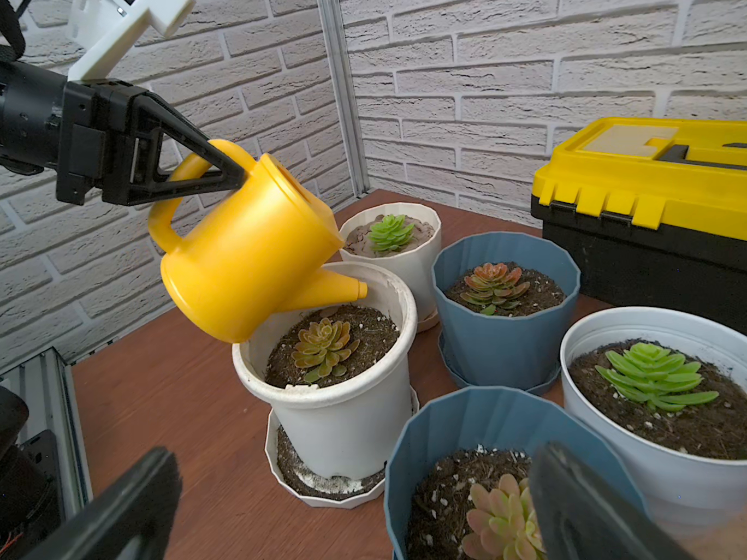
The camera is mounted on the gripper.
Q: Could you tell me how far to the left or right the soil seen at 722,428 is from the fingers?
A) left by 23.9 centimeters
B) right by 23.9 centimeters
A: B
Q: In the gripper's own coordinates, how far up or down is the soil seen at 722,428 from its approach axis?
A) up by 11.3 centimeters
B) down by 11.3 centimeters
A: B
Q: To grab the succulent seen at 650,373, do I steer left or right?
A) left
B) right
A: B
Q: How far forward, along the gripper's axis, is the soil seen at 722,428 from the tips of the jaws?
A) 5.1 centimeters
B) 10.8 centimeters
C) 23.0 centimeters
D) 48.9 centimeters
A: B
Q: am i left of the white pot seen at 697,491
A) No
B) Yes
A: B
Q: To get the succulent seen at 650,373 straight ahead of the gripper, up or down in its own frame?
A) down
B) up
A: A
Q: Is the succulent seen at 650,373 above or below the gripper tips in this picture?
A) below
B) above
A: B
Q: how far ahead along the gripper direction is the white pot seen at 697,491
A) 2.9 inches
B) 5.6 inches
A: A
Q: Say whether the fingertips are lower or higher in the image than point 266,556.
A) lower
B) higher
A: B
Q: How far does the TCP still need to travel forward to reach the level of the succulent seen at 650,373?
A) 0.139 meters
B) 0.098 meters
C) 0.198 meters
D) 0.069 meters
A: A
